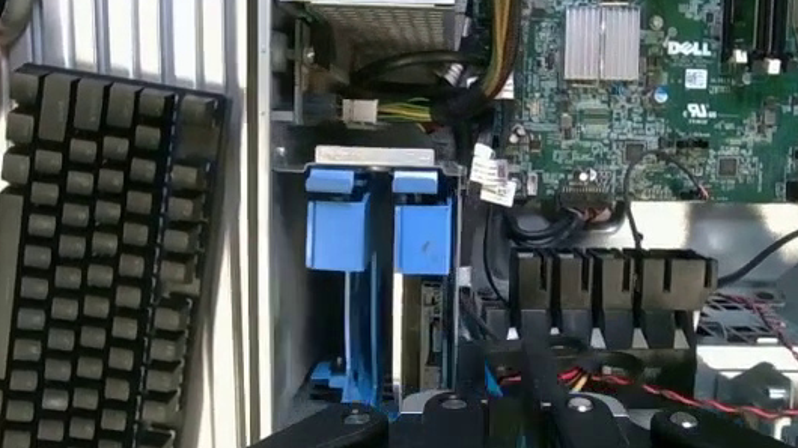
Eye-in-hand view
Tell me if the silver heatsink @ [603, 35] is wider than 0.031 m. True or false?
=> True
